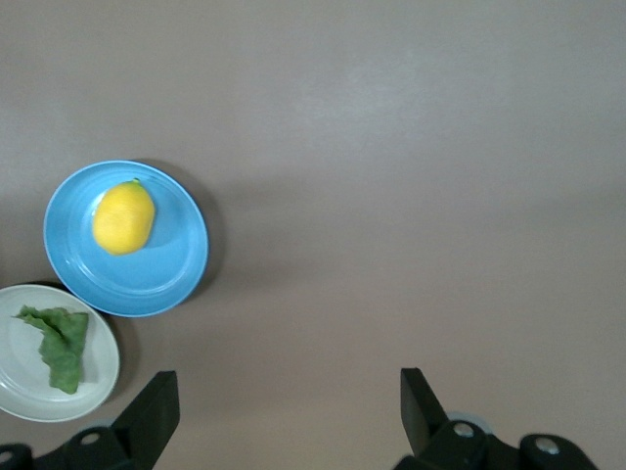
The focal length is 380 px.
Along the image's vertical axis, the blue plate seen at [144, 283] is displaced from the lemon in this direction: down.
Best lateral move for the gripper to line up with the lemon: left.
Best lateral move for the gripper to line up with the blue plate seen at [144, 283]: left.
